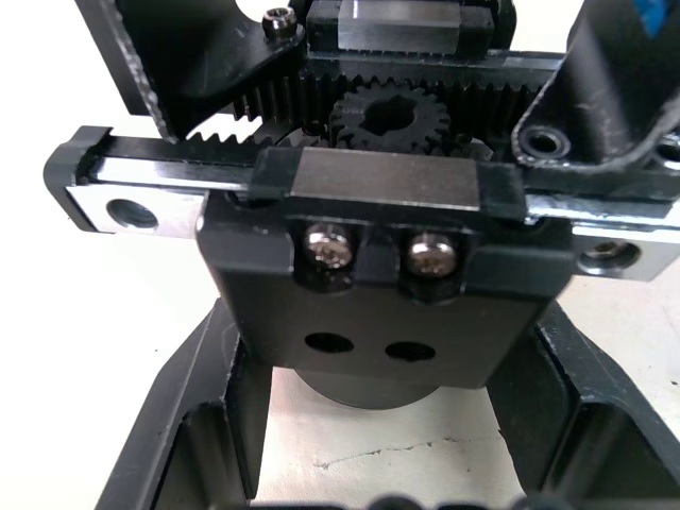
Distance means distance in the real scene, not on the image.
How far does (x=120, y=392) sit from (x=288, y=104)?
0.072 metres

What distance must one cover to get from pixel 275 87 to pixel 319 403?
6.5cm

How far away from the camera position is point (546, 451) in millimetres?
64

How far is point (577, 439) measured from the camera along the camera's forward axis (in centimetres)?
6.0

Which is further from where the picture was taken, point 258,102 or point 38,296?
point 38,296

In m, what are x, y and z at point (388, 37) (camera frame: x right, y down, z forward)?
(0.007, -0.034, 0.064)

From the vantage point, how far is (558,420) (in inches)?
2.41

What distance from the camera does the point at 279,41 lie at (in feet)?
0.199

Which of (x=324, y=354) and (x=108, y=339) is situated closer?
(x=324, y=354)

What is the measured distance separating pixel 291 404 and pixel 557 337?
5.6cm

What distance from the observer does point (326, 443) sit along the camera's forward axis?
0.088 metres

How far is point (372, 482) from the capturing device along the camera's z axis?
0.274 feet

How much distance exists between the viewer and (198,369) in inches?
2.48

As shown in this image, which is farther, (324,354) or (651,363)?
(651,363)

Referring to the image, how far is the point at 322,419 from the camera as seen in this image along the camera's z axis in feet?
0.298

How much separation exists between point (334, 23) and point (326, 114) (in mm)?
13

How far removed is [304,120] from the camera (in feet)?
0.227

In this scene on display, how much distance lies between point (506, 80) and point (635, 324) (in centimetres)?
7.1

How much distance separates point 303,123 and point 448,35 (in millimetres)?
26

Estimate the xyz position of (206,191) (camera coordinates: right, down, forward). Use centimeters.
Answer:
(-1.7, -0.8, 5.3)

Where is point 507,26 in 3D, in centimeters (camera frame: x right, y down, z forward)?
(2.7, -3.7, 6.6)
